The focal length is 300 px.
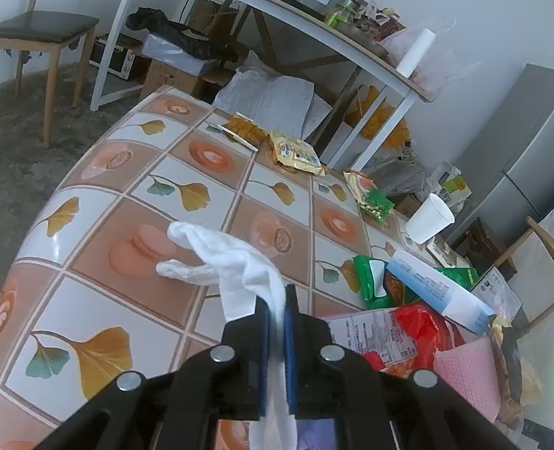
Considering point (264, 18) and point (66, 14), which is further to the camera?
point (264, 18)

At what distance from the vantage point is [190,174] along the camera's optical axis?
0.317 meters

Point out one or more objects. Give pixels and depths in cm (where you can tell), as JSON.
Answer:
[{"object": "grey fridge", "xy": [551, 141]}, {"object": "table", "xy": [87, 209], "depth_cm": 21.4}]

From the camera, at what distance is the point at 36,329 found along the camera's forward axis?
12.8cm

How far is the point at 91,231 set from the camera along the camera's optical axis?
201 mm

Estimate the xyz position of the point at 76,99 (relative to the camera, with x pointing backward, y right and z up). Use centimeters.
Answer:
(-102.7, -89.7, 56.4)

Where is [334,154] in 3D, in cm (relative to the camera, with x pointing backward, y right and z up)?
(-148.0, 29.7, 36.1)

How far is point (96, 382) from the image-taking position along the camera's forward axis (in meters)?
0.130

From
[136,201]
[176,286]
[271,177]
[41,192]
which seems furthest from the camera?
[41,192]

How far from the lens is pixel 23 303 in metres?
0.136

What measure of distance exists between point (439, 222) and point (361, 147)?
1.228m

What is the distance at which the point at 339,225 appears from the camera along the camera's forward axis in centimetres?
40.8

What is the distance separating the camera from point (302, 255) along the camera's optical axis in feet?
1.041

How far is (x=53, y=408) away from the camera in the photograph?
103 millimetres

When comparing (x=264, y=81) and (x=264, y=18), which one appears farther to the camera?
(x=264, y=18)

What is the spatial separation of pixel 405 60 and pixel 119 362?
0.925 meters

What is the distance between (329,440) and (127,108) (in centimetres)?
148.2

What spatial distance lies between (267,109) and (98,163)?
1205 millimetres
